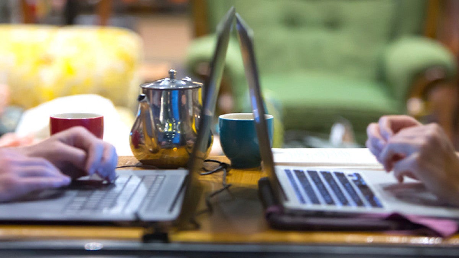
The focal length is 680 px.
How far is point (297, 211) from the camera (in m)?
0.886
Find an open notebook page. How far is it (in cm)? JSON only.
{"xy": [326, 157], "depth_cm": 114.8}
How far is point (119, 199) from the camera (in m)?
0.928
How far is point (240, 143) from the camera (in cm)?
110.8
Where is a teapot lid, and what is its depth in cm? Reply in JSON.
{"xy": [172, 83], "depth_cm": 110.1}
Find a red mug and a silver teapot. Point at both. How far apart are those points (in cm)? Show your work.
Red mug: at (77, 121), depth ≈ 107.8 cm
Silver teapot: at (167, 121), depth ≈ 108.1 cm
Gap in the image plane ≈ 14.1 cm
Depth gap = 108.1 - 107.8 = 0.3 cm
Straight-line distance = √(gap in the image plane² + depth gap²) = √(14.1² + 0.3²) = 14.1 cm
